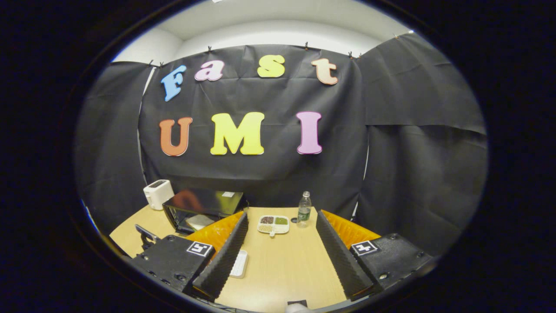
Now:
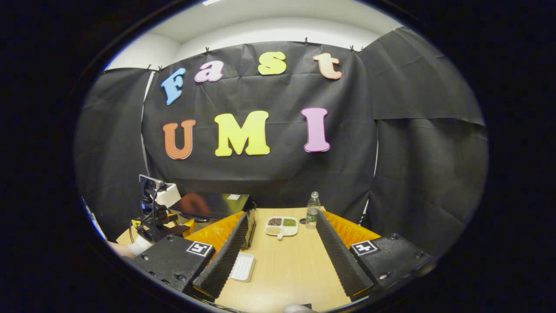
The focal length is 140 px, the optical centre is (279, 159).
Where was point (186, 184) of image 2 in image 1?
[180, 181]
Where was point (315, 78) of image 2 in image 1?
[311, 83]
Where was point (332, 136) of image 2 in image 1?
[325, 139]
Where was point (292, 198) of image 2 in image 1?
[284, 197]
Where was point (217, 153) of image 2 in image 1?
[212, 151]
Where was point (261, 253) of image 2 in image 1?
[254, 250]
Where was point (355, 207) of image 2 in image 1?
[345, 208]
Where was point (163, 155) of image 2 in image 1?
[158, 151]
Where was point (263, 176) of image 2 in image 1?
[256, 176]
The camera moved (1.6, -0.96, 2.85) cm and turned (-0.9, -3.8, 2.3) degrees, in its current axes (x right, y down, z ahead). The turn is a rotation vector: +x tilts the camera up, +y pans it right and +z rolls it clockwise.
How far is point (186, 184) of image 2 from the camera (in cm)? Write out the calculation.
Match in image 1: (180, 181)
Lens distortion: too large to triangulate
Depth ≈ 85.6 cm
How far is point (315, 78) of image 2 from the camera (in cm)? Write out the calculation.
Match in image 1: (311, 83)
Lens distortion: too large to triangulate
Depth ≈ 76.9 cm
